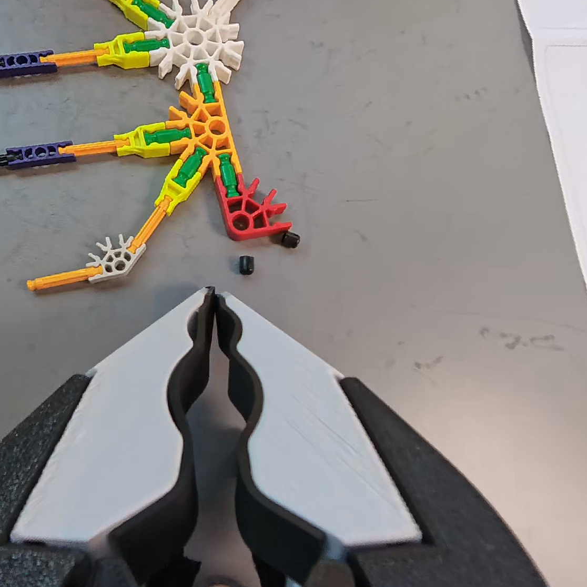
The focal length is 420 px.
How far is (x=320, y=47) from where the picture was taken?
0.196m

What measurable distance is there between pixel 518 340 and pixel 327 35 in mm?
149

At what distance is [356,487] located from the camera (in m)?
0.072

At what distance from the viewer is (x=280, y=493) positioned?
0.068 meters

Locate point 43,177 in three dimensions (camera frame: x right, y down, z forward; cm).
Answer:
(-9.1, -4.1, 14.5)

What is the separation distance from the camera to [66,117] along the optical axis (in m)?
0.153

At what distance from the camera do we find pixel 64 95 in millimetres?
155

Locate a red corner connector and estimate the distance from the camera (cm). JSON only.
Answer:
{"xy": [246, 213], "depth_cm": 15.8}

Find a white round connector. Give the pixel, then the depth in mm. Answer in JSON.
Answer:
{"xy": [200, 41], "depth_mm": 176}

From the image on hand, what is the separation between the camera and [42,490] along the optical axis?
61 mm

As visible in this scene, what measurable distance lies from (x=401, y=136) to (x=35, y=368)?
0.171 meters

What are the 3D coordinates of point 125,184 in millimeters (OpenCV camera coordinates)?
(-64, -39, 154)

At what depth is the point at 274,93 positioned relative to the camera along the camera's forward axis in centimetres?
18.3

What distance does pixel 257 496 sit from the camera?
2.63 inches
